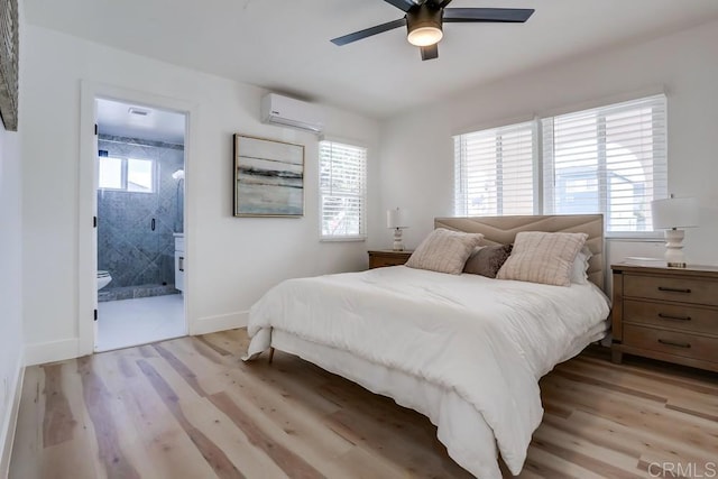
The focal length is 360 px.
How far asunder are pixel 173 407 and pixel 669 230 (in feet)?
11.5

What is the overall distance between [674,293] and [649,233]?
63 cm

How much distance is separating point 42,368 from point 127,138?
3991 mm

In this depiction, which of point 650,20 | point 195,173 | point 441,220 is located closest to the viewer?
point 650,20

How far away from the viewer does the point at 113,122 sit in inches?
189

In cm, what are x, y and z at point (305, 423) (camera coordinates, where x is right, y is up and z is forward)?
(-28, -97, 192)

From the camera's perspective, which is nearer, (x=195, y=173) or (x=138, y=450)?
(x=138, y=450)

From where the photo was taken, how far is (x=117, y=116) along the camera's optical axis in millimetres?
4531

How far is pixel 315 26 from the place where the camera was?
8.93 feet

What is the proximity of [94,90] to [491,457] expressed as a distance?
146 inches

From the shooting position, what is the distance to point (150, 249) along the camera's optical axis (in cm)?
579

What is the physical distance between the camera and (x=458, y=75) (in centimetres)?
359

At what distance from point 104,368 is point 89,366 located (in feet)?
0.49

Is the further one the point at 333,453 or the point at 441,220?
the point at 441,220

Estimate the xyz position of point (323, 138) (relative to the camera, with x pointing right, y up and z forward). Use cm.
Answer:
(-43, 123, 445)

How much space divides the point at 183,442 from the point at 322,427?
0.66 meters

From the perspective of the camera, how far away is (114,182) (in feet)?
17.9

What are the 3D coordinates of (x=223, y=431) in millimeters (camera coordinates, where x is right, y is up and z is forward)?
(-678, -962, 1826)

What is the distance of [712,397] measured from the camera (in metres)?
2.18

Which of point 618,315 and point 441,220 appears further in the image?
point 441,220

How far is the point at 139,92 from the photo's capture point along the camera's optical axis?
10.4 ft

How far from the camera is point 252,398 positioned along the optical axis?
2.19m

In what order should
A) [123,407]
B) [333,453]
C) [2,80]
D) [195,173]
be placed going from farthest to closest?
[195,173] > [123,407] > [333,453] > [2,80]
